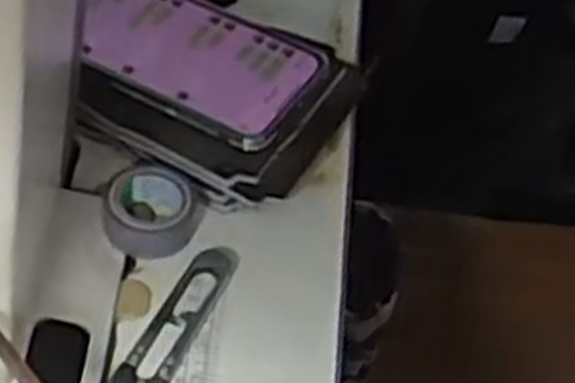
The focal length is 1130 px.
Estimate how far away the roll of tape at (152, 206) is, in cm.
59.1
